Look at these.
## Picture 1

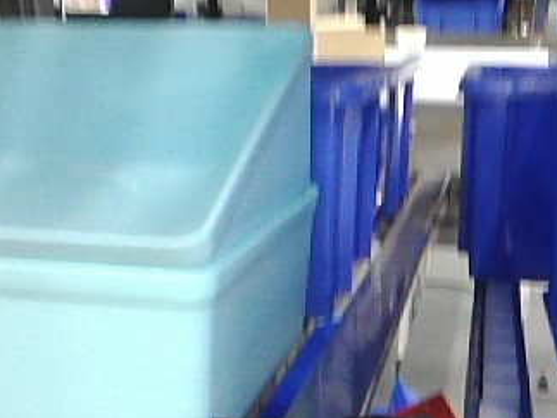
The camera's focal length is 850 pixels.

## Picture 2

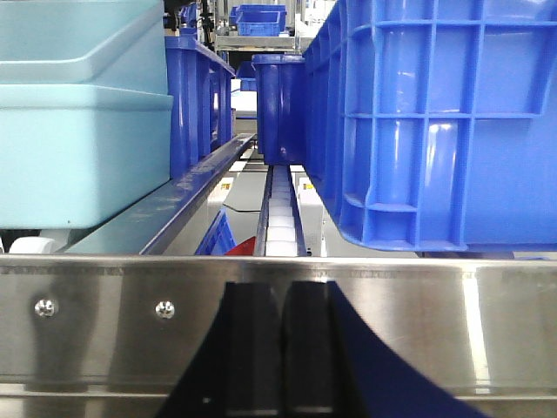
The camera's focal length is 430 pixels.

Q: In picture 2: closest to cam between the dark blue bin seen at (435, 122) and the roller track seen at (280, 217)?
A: The dark blue bin is nearer.
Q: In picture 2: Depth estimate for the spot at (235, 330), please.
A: The spot at (235, 330) sits about 3.5 inches away.
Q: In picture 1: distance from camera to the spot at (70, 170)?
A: The depth is 24.1 inches.
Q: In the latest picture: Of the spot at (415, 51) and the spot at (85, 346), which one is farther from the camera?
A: I think the spot at (415, 51).
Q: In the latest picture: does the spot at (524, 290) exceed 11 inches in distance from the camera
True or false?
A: False.
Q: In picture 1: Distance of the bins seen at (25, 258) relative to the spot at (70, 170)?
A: Somewhere around 10.1 inches.
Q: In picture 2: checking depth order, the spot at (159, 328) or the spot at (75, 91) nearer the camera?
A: The spot at (159, 328), by the look of it.
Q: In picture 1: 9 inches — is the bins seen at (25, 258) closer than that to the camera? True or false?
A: False.
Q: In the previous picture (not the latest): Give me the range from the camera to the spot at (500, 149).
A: Close to 27.7 inches.
